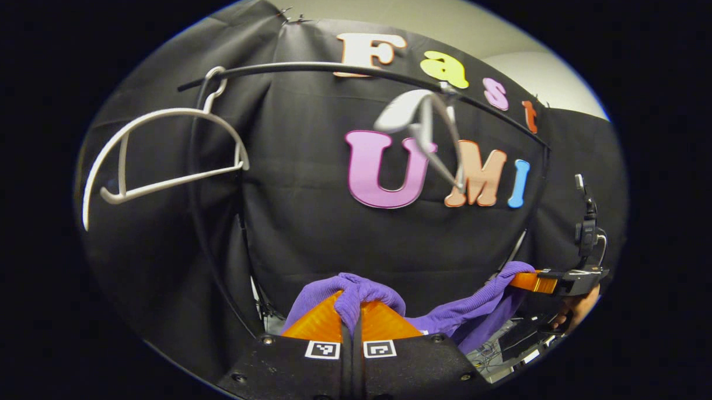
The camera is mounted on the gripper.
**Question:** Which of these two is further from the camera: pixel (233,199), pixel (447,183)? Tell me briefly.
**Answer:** Pixel (447,183).

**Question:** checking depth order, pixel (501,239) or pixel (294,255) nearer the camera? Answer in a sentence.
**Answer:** Pixel (294,255) is nearer.

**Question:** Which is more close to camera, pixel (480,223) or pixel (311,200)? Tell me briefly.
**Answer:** Pixel (311,200).

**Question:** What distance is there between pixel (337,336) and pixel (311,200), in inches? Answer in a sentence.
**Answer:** I get 21.3 inches.

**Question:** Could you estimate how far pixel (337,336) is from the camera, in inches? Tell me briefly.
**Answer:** 2.8 inches from the camera.

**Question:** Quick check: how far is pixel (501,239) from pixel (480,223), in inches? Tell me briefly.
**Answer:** Estimated: 8.9 inches.

